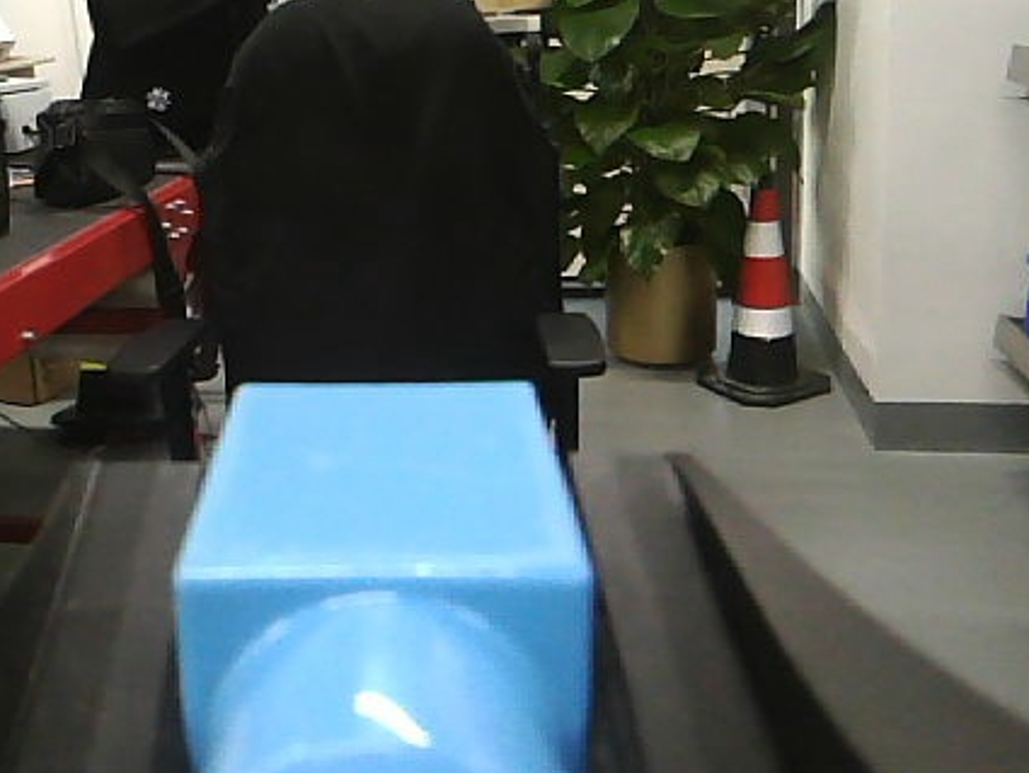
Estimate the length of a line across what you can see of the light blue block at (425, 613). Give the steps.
True size ≈ 2.9 cm
Edges: (175, 613), (596, 613)
Size in the image = 596 − 175 = 421 px
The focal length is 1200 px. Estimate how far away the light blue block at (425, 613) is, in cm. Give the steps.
Distance from the camera = focal length × true size / size in the image = 1200 × 2.9 / 421 = 8.3 cm
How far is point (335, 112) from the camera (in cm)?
174.0
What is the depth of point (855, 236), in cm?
256.5
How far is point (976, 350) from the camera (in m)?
2.376
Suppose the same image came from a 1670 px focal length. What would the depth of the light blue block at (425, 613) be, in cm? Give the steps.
Distance from the camera = focal length × true size / size in the image = 1670 × 2.9 / 421 = 11.5 cm
